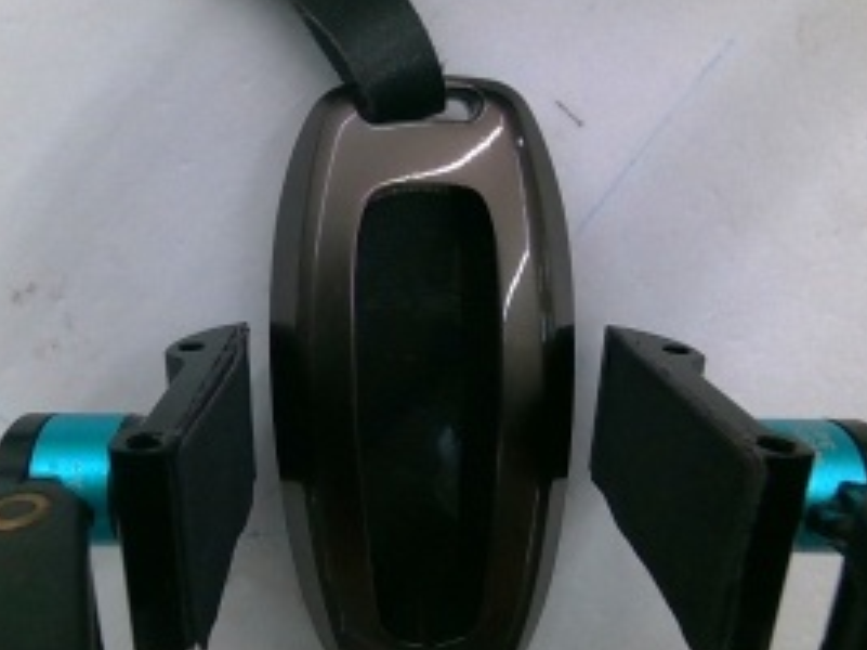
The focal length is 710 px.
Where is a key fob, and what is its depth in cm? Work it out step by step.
Location: (417, 394)
Edge pixels: (274, 388), (569, 388)
Size in the image = 569 - 274 = 295 px
Real size ~ 3.9 cm
Depth = focal length * real size / size in the image = 710 * 3.9 / 295 = 9.4 cm
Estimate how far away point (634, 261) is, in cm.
10.7
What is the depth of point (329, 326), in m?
0.09
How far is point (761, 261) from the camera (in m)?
0.11
